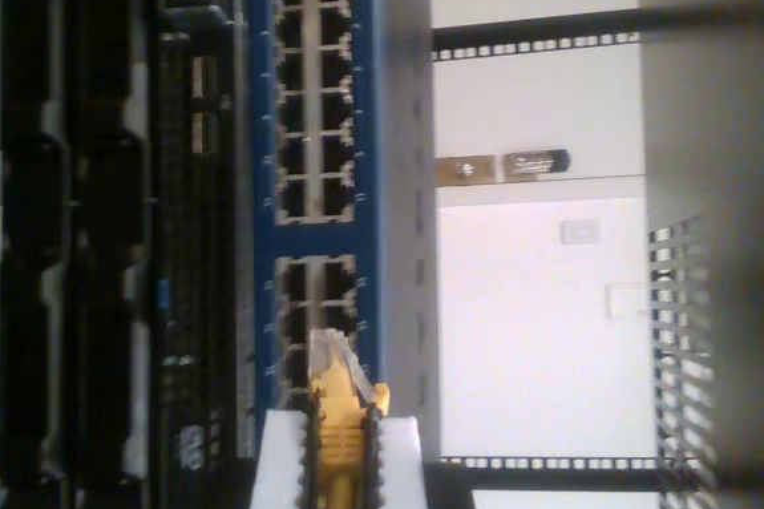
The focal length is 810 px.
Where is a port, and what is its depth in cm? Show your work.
Location: (334, 20)
Endpoints: (335, 8), (335, 44)
Apparent size = 44 − 8 = 36 px
Physical size ≈ 1.2 cm
Depth = focal length × physical size / apparent size = 810 × 1.2 / 36 = 27.0 cm
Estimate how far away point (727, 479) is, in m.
0.432
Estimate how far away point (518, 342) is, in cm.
352.5
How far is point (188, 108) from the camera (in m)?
0.266
